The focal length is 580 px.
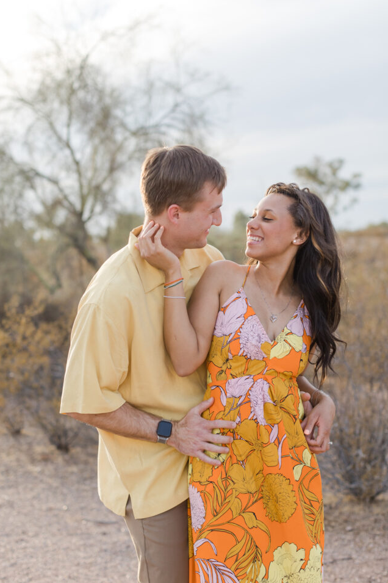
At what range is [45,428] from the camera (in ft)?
20.5

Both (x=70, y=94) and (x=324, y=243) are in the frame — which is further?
(x=70, y=94)

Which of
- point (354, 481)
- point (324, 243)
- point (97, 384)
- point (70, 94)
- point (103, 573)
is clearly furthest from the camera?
point (70, 94)

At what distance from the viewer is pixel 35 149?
9841mm

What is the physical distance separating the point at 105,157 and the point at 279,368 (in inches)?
342

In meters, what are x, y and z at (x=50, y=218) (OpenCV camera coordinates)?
(-2.48, -1.26, 9.97)

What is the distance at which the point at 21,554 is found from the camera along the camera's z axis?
409 cm

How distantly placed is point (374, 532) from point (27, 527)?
8.79 feet

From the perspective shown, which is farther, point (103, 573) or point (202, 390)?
point (103, 573)

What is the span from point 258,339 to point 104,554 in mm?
2916

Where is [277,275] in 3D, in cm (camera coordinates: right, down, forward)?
(30, -6, 209)

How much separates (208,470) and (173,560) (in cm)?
33

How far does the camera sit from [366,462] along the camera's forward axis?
446 cm

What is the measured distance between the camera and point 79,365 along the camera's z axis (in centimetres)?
175

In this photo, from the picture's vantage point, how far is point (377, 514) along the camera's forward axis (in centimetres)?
442

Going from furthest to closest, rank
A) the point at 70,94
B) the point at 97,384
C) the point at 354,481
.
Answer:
the point at 70,94, the point at 354,481, the point at 97,384

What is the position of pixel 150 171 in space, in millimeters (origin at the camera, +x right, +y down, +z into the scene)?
(-140, -390, 1875)

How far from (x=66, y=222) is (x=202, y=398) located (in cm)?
850

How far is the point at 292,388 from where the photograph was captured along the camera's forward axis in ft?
6.51

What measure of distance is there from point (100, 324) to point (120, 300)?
0.33ft

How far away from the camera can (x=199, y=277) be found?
210cm

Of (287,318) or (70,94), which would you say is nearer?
(287,318)

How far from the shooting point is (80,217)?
9.91 meters
